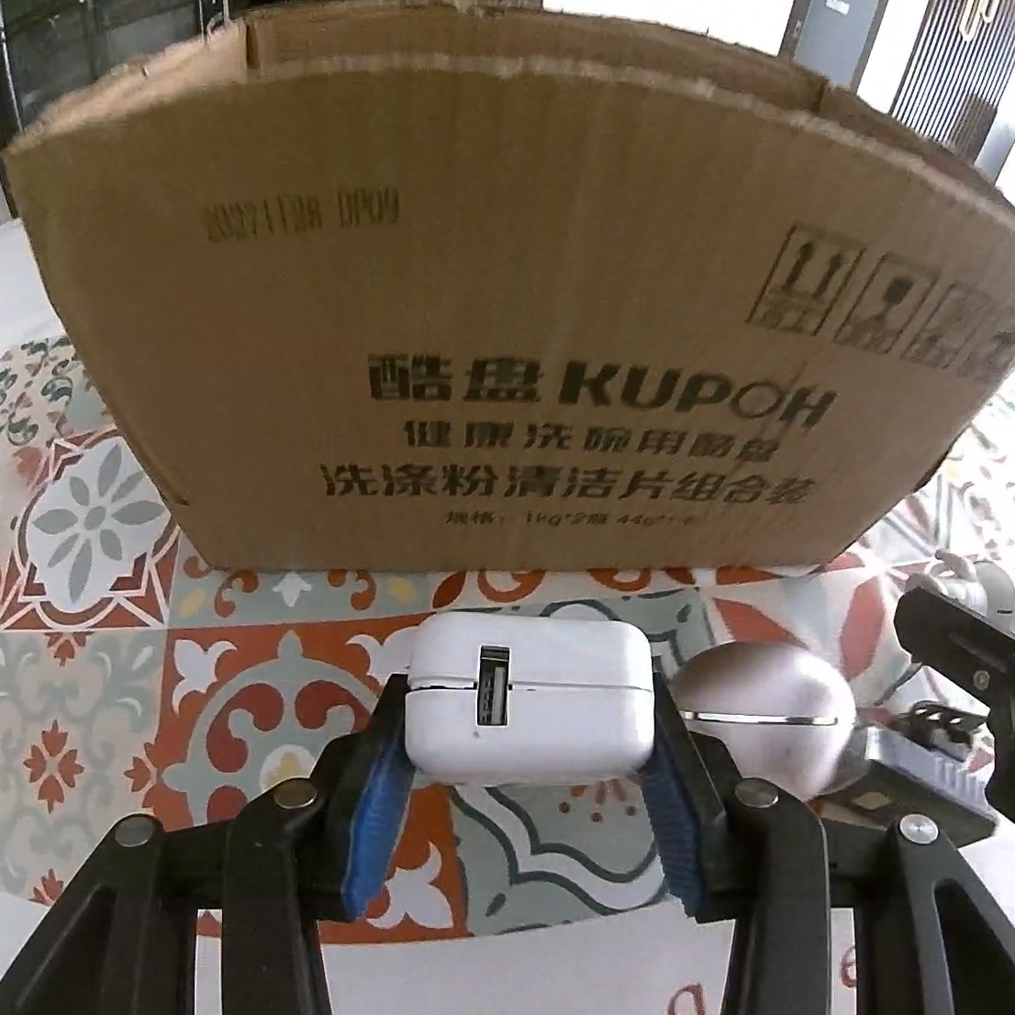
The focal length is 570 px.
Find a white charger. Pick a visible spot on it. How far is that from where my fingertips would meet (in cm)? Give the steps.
Where the fingertips would meet: at (523, 693), depth ≈ 13.1 cm
White charger: at (507, 698), depth ≈ 9.2 cm
Ahead = object depth - fingertip depth = 9.2 - 13.1 = -3.9 cm
Right of the fingertips ≈ -0.2 cm
Down from the fingertips ≈ -0.9 cm
Total distance = √(ahead² + right² + down²) = √((-3.9)² + (-0.2)² + (-0.9)²) = 4.0 cm
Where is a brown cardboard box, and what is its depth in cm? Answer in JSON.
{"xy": [416, 284], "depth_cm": 8.6}
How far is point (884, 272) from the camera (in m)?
0.082
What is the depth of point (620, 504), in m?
0.152
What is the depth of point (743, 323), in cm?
9.6
